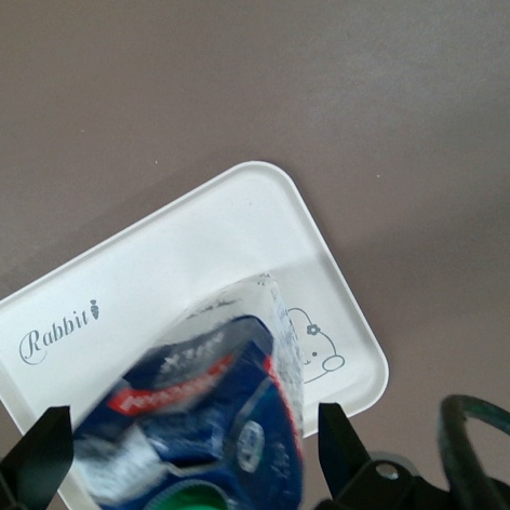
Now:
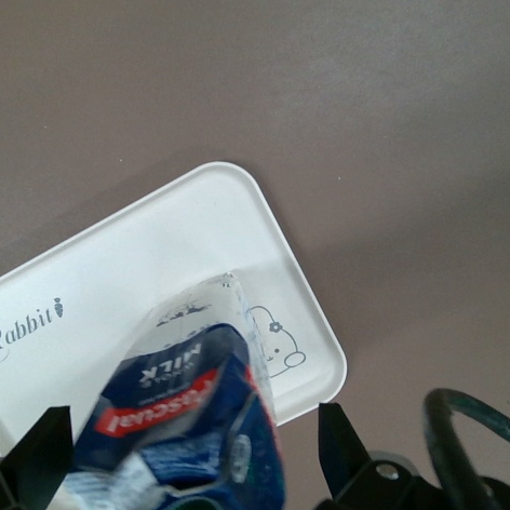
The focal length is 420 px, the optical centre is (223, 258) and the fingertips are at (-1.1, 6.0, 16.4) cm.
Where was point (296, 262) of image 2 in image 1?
[334, 262]
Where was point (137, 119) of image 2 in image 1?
[172, 120]
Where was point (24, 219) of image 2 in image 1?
[61, 222]
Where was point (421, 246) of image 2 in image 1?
[465, 246]
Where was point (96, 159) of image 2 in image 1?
[132, 161]
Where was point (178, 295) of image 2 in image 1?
[213, 294]
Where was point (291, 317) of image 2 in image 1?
[329, 319]
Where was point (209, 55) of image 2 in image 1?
[243, 55]
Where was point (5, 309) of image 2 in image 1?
[43, 311]
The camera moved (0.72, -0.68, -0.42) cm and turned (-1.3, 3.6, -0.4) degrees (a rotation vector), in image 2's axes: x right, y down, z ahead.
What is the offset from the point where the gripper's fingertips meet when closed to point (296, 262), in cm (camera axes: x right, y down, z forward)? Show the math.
Match in image 1: (334, 262)
Lens distortion: small
Without the rotation = (334, 262) rotated by (1.3, -3.6, 0.4) degrees = (306, 253)
Disparity in x = 306 - 296 = 10 px
Pixels from centre = 306 - 223 = 83 px
Depth = (focal length · move right - pixels from centre · move ahead) / disparity = (420 · 0.72 - 83 · (-0.42)) / 10 = (302.4 - (-34.86)) / 10 = 337.26 / 10 = 33.7 cm
Right of the camera = (x - centre x) · depth / focal length = (296 - 223) · 33.7 / 420 = 5.9 cm
Down from the camera = (y - centre y) · depth / focal length = (262 - 258) · 33.7 / 420 = 0.3 cm
From the fingertips = (right, down, depth) - fingertips = (5.9, 0.3, 33.7) - (-1.1, 6.0, 16.4) = (7.0, -5.7, 17.3) cm
Between the fingers? no
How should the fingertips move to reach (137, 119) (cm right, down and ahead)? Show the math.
Match in image 1: (172, 120)
Lens distortion: small
Without the rotation = (172, 120) rotated by (1.3, -3.6, 0.4) degrees = (145, 108)
Disparity in y = 108 - 119 = -11 px
Pixels from centre = 108 - 258 = -150 px
Depth = (focal length · move down - pixels from centre · move ahead) / disparity = (420 · (-0.68) - (-150) · (-0.42)) / (-11) = (-285.6 - 63) / (-11) = -348.6 / (-11) = 31.7 cm
Right of the camera = (x - centre x) · depth / focal length = (137 - 223) · 31.7 / 420 = -6.5 cm
Down from the camera = (y - centre y) · depth / focal length = (119 - 258) · 31.7 / 420 = -10.5 cm
From the fingertips = (right, down, depth) - fingertips = (-6.5, -10.5, 31.7) - (-1.1, 6.0, 16.4) = (-5.4, -16.5, 15.3) cm
Between the fingers? no
